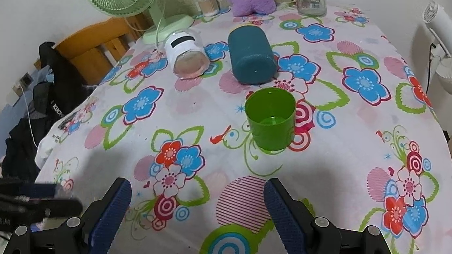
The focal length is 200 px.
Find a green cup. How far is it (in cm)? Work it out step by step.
Position in the image: (270, 118)
Edge pixels: (269, 87), (273, 151)
Size in pixels = sqrt((273 - 269)^2 + (151 - 87)^2) = 64 px
Actual size: about 6.8 cm
Distance = focal length * actual size / size in pixels = 200 * 6.8 / 64 = 21.2 cm
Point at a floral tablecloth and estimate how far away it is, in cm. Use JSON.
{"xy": [361, 132], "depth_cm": 16.9}
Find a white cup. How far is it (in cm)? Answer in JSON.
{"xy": [187, 53], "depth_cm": 29.8}
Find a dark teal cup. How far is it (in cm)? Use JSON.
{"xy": [250, 54], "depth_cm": 24.4}
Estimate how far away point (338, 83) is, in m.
0.22
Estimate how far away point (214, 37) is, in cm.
42.9
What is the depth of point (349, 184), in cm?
14.5
